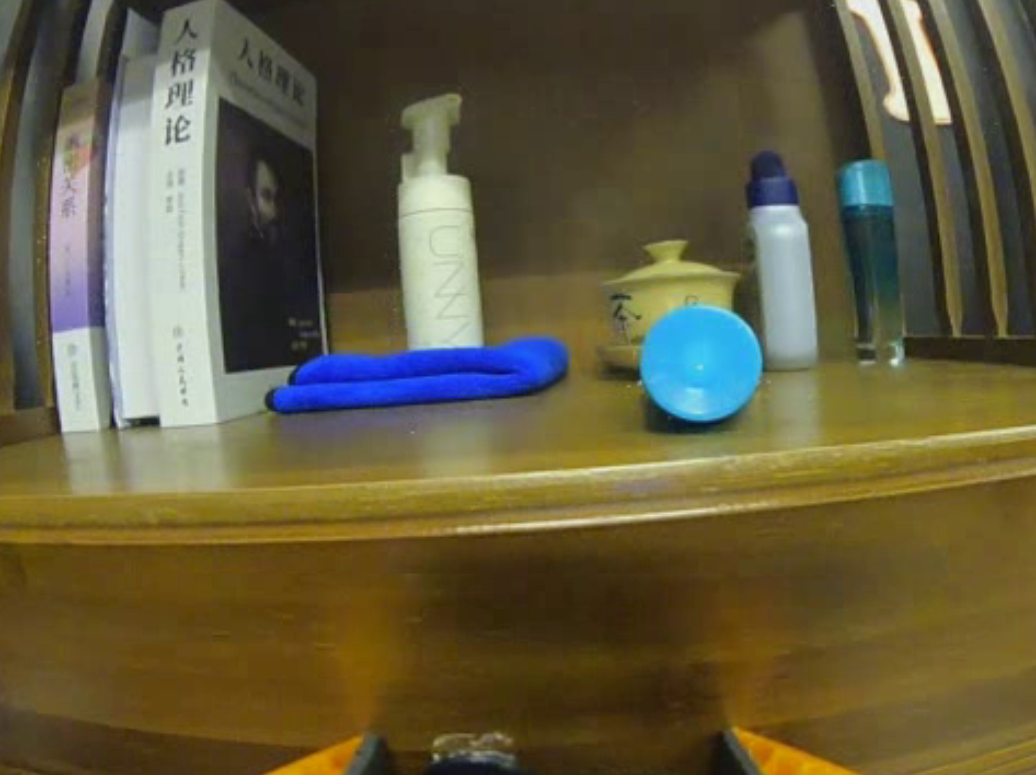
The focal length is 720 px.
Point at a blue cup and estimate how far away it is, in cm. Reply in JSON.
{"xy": [699, 362], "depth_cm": 17.7}
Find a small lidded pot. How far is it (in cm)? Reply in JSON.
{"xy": [669, 283], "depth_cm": 36.0}
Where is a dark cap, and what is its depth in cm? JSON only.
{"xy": [772, 184], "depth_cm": 36.0}
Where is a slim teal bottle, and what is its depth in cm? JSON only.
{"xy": [870, 259], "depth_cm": 38.6}
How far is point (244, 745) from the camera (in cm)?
14.3
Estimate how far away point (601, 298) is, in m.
0.484
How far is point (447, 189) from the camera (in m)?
0.380
